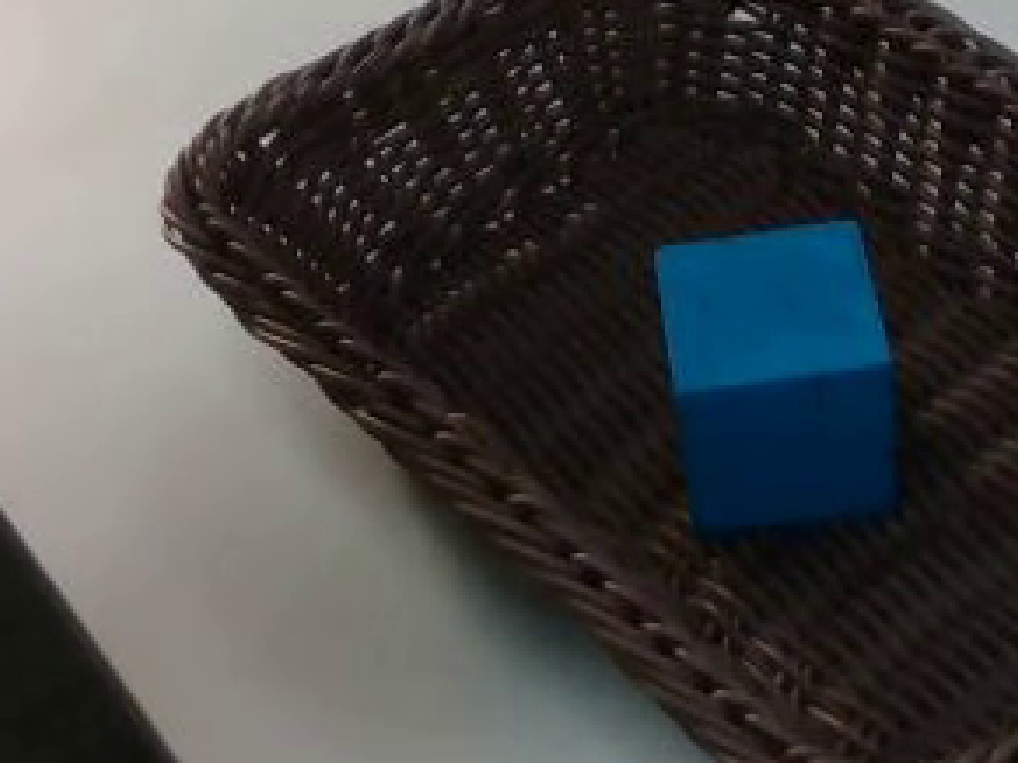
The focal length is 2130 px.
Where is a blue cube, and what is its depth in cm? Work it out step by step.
Pixel: (781, 372)
Endpoints: (762, 231), (802, 522)
Size in the image = sqrt((802 - 762)**2 + (522 - 231)**2) = 294 px
Physical size ~ 6.9 cm
Distance = focal length * physical size / size in the image = 2130 * 6.9 / 294 = 50.0 cm
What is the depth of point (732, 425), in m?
0.481
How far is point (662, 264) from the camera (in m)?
0.500
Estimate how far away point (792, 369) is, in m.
0.474
